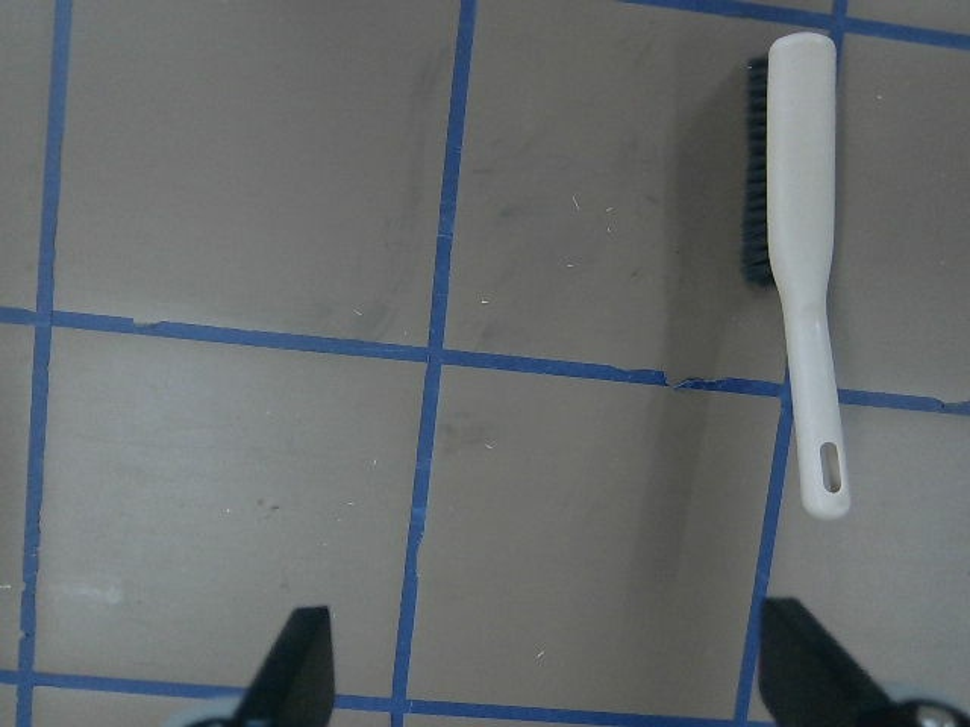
From the hand's current position, the brush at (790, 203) is to the right.
In end-effector coordinates, the vertical delta from the gripper's pointing axis to the brush is twelve centimetres up.
The along-axis distance from the fingertips to the brush works out to twenty-six centimetres.
